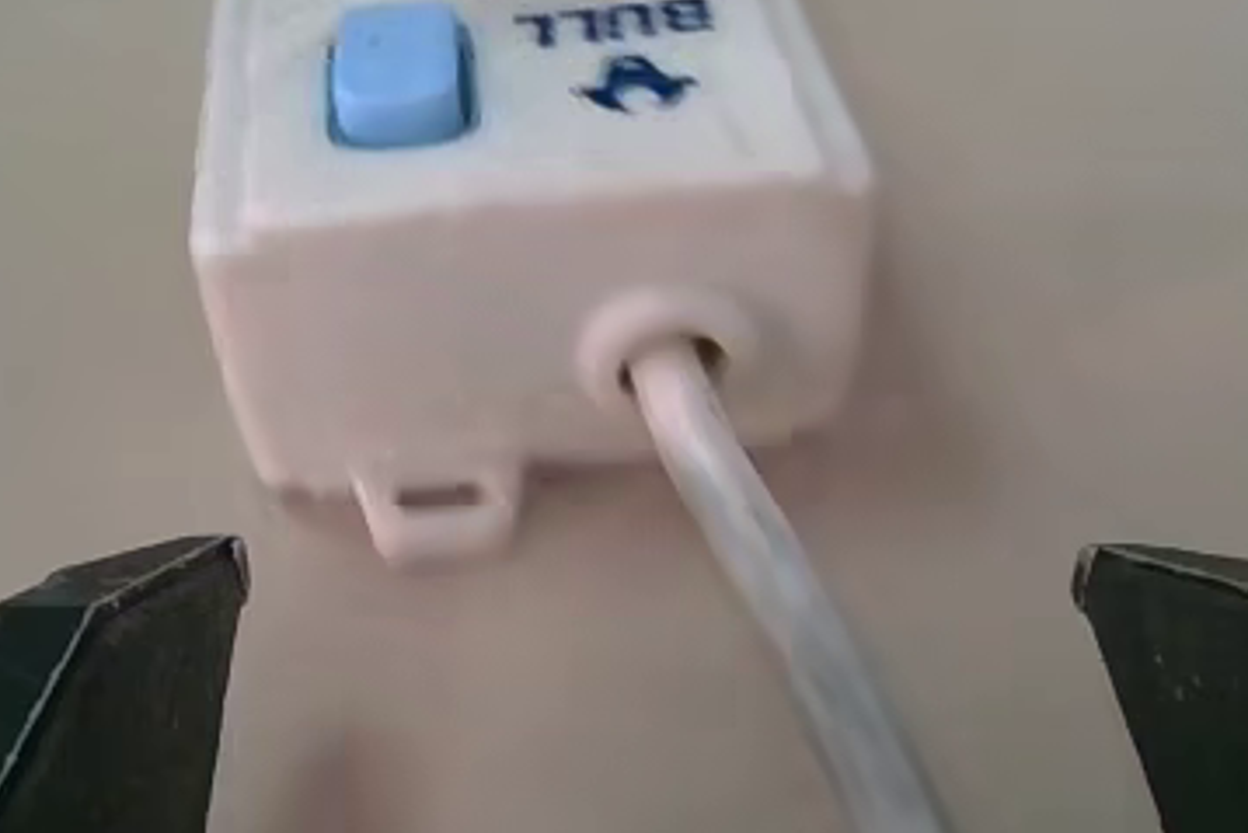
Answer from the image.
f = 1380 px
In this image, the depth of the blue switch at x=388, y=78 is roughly 11.7 cm.
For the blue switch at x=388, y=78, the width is 1.2 cm.
